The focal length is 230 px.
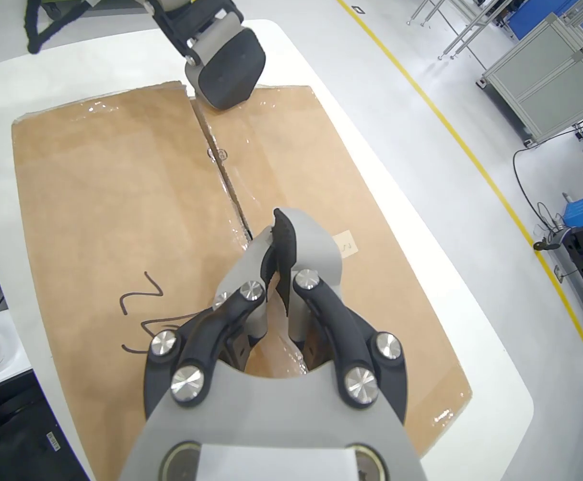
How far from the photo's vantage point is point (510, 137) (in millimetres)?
2298

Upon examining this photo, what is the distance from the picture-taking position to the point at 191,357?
6.3cm

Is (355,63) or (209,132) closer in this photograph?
(209,132)

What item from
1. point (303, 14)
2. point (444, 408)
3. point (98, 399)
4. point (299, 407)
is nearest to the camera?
point (299, 407)

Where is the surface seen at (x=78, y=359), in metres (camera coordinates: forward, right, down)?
(0.107, -0.108, 0.061)

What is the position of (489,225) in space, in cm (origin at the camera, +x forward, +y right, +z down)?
(164.1, 144.6, -10.6)

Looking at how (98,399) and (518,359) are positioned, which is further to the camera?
(518,359)

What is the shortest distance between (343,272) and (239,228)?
0.266ft

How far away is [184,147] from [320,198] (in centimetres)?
10.8

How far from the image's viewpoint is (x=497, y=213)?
173.6 centimetres

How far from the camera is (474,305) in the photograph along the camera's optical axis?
1.408 ft

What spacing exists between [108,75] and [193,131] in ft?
1.004

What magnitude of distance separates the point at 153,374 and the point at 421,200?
1.678 meters

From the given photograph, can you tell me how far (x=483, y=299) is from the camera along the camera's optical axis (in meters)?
1.373

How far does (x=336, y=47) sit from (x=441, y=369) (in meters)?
2.256

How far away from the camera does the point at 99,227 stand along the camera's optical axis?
0.127 m

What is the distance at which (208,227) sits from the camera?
0.146m

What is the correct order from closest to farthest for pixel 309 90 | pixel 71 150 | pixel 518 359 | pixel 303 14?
pixel 71 150
pixel 309 90
pixel 518 359
pixel 303 14

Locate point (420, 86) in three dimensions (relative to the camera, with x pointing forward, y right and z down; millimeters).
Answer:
(1956, 1168, -1394)

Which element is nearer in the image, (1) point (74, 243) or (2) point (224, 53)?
(1) point (74, 243)

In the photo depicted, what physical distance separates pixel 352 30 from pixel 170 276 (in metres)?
2.658

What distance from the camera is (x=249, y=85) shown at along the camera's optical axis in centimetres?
17.0

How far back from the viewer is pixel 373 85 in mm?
1705
